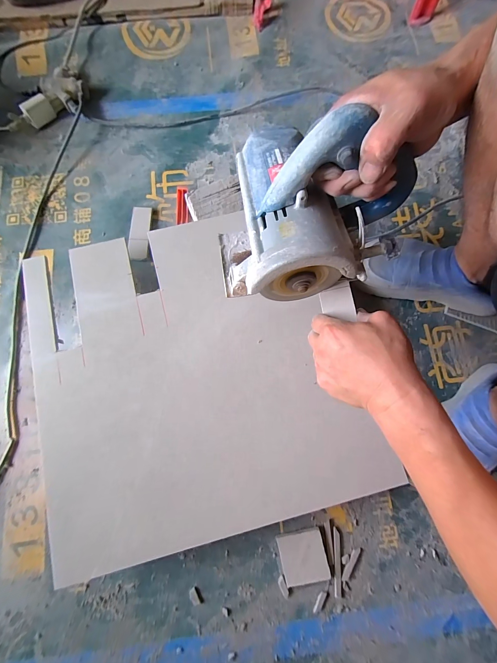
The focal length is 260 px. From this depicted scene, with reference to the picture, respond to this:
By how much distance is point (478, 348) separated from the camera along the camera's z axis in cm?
48.7

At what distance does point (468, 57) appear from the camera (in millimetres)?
206

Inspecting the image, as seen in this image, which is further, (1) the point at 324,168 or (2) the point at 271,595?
(2) the point at 271,595

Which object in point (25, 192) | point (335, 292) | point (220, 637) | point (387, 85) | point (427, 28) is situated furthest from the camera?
point (427, 28)

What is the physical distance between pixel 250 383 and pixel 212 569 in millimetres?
300

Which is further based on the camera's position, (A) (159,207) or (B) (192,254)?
(A) (159,207)

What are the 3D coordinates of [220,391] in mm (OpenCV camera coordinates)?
(-43, 94, 410)

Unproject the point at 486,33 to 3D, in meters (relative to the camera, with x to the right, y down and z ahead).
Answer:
(0.190, -0.238, 0.210)

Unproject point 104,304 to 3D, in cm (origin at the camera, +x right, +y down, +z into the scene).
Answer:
(-23.7, -4.5, 43.4)

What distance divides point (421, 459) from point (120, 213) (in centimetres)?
60.2

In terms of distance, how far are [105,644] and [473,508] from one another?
0.544 m

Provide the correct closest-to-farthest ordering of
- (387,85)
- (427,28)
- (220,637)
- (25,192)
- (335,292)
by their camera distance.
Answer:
(387,85)
(335,292)
(220,637)
(25,192)
(427,28)

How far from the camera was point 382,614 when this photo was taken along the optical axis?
0.403 metres

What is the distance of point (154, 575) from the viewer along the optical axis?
41.4cm

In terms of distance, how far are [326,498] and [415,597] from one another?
223 millimetres

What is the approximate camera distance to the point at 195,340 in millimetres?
429

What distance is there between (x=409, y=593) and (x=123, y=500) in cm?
45.5

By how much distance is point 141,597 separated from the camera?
0.405 m

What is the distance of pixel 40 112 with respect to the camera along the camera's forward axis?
548mm

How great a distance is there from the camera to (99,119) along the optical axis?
22.02 inches

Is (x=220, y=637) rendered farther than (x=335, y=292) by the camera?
Yes

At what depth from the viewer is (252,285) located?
0.915ft

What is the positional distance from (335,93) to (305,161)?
56.0 centimetres
